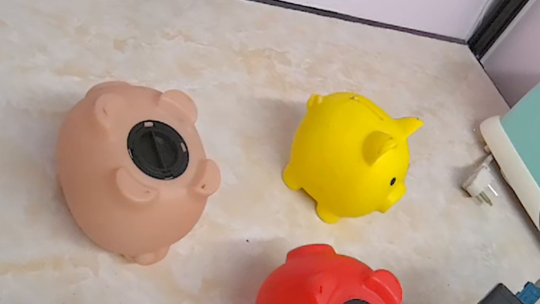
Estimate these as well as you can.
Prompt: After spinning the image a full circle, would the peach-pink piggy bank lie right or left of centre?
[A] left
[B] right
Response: A

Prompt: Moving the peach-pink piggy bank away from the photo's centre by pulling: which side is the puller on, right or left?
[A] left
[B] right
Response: A

